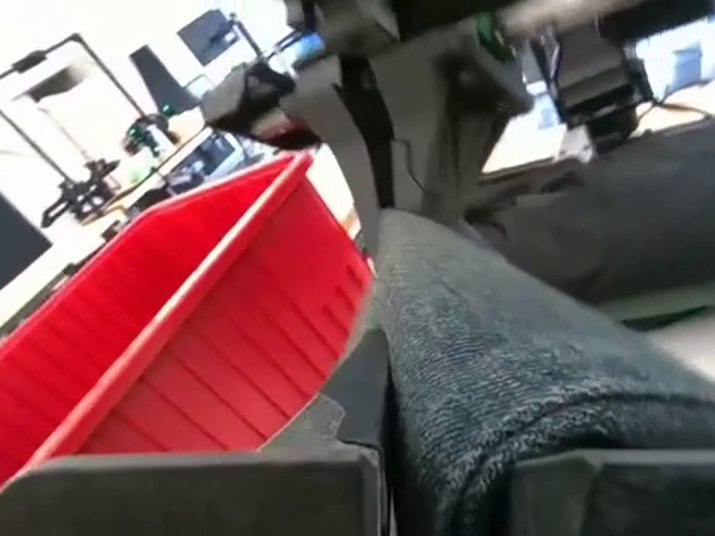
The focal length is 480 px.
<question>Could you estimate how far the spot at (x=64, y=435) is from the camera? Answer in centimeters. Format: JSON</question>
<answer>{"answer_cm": 31.7}</answer>
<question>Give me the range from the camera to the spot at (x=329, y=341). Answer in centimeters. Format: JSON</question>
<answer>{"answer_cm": 52.4}</answer>
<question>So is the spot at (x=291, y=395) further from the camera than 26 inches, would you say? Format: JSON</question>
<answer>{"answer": false}</answer>
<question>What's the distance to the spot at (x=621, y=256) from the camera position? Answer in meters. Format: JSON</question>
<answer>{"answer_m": 0.422}</answer>
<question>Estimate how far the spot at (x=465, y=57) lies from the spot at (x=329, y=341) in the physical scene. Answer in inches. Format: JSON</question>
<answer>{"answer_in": 15.9}</answer>
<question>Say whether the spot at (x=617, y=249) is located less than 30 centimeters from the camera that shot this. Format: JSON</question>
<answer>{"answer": false}</answer>
